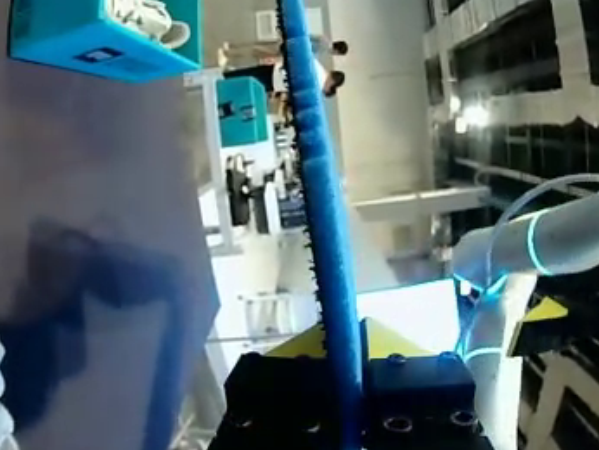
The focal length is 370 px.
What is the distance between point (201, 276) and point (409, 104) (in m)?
7.804

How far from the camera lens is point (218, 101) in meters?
1.436

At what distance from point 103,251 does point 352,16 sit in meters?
8.505

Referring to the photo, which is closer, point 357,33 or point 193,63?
point 193,63

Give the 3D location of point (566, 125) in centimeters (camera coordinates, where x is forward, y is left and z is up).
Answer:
(474.5, -442.8, 156.4)

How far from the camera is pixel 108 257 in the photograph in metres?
0.516

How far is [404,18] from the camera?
728.6 cm

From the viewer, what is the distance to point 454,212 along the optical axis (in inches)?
307.76

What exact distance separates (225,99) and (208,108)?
0.084m

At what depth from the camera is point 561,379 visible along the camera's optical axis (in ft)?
16.545

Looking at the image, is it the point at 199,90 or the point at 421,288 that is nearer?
the point at 199,90

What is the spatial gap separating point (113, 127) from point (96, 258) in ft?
0.727

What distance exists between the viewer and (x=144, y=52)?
0.425 metres

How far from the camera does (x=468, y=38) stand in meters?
6.753

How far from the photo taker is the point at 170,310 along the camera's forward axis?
2.399 ft

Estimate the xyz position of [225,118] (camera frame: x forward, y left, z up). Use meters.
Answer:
(1.452, 0.313, 0.430)

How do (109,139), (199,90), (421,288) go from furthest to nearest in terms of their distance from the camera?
1. (421,288)
2. (199,90)
3. (109,139)

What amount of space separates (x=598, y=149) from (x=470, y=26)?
421.4cm

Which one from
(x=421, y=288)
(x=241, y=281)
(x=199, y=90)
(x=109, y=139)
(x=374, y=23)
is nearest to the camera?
(x=109, y=139)

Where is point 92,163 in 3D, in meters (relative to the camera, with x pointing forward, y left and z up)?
(0.485, 0.315, 0.081)

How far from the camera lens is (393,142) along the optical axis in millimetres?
7901

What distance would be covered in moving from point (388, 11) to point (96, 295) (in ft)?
28.809
